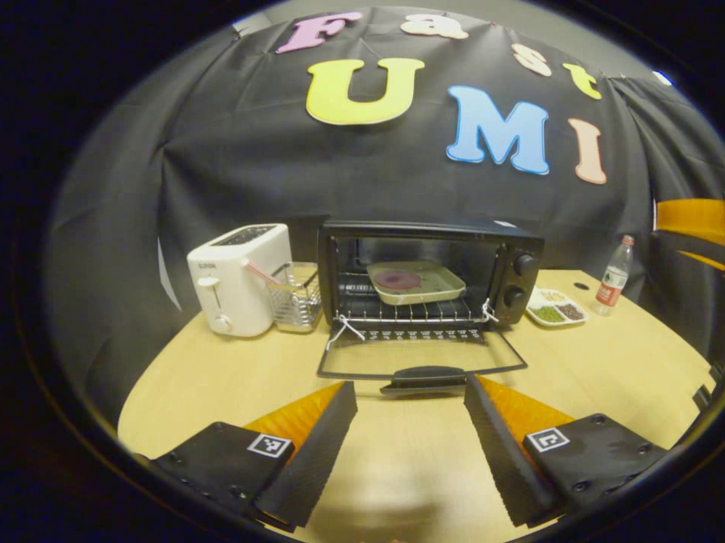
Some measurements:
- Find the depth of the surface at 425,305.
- 41.1 cm
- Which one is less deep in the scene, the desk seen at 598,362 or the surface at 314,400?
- the surface at 314,400
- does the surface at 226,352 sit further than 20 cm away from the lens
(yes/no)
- yes
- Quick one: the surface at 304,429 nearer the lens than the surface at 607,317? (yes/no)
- yes
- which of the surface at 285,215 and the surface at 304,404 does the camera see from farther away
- the surface at 285,215
